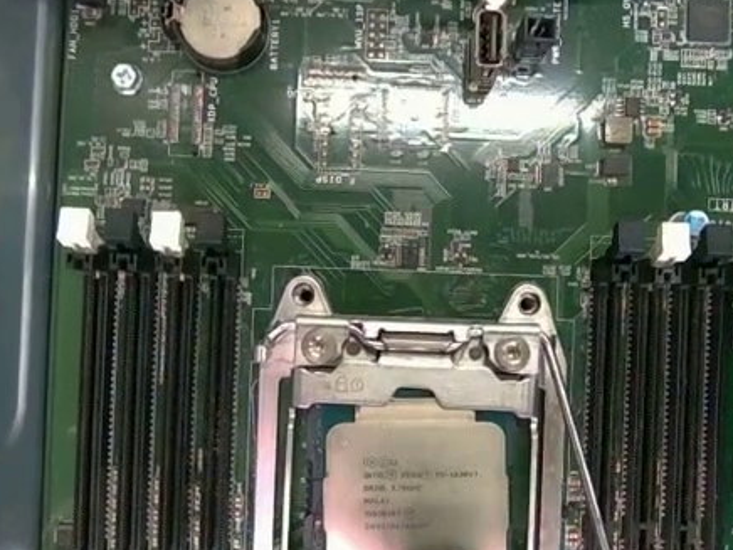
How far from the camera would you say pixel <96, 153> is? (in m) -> 0.171m
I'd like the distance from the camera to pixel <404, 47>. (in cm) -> 17.3cm
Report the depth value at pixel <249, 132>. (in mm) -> 172mm
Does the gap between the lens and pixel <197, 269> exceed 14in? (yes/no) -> no
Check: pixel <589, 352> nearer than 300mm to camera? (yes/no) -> yes
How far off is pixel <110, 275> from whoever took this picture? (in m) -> 0.163m
